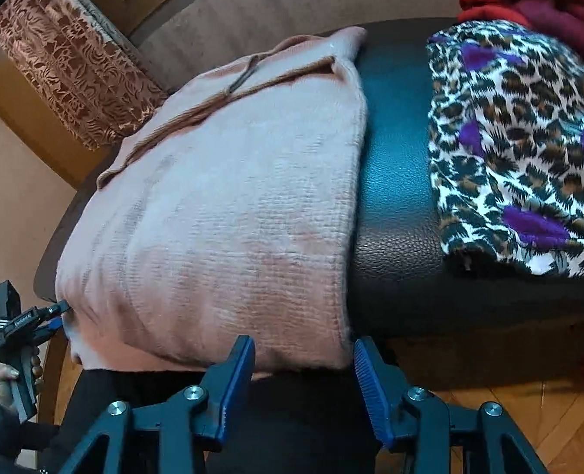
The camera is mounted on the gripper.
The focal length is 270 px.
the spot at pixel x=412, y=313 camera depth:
11 cm.
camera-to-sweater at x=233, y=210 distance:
16 cm.
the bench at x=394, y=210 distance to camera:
13 cm.
